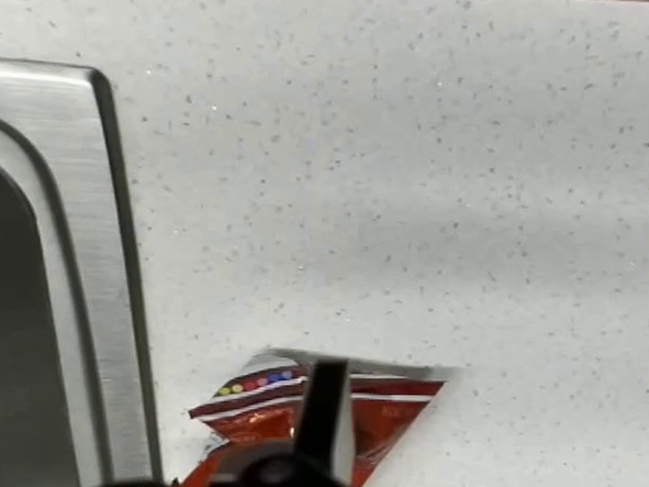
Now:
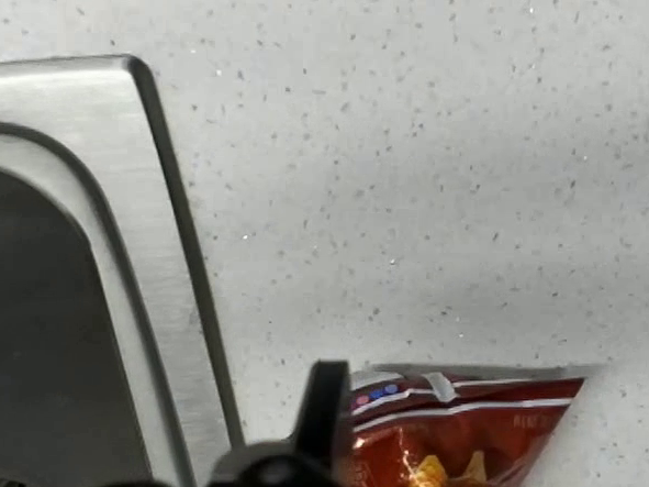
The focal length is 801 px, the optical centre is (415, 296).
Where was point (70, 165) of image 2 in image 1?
[27, 151]
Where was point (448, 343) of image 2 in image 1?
[338, 338]
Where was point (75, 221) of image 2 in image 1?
[24, 197]
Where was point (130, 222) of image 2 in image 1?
[75, 206]
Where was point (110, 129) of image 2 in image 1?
[67, 127]
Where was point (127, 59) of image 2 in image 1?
[90, 71]
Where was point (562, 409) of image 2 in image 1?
[424, 404]
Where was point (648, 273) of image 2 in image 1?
[507, 302]
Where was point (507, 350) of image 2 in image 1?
[387, 348]
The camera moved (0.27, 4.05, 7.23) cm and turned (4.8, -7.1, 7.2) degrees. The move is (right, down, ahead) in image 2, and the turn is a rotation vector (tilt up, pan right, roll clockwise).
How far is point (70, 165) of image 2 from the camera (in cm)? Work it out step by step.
In image 1: (27, 151)
Lens distortion: small
Without the rotation = (27, 151) rotated by (-4.8, 7.1, -7.2) degrees = (136, 265)
Parallax in y = 265 − 165 = 100 px
Pixels from centre = 265 − 296 = -31 px
Depth = (focal length × move down − pixels from centre × move ahead) ÷ parallax = (801 × 4.05 − (-31) × 7.23) ÷ 100 = (3244.05 − (-224.13)) ÷ 100 = 3468.18 ÷ 100 = 34.7 cm
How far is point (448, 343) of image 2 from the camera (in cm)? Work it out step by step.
In image 1: (338, 338)
Lens distortion: small
Without the rotation = (338, 338) rotated by (-4.8, 7.1, -7.2) degrees = (447, 409)
Parallax in y = 409 − 343 = 66 px
Pixels from centre = 409 − 296 = 113 px
Depth = (focal length × move down − pixels from centre × move ahead) ÷ parallax = (801 × 4.05 − 113 × 7.23) ÷ 66 = (3244.05 − 816.99) ÷ 66 = 2427.06 ÷ 66 = 36.8 cm
